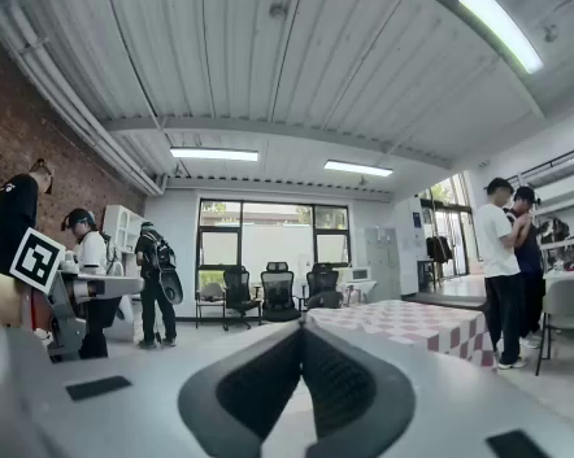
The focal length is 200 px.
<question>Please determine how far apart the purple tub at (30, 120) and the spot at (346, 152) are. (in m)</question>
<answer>Can't see any purple tub</answer>
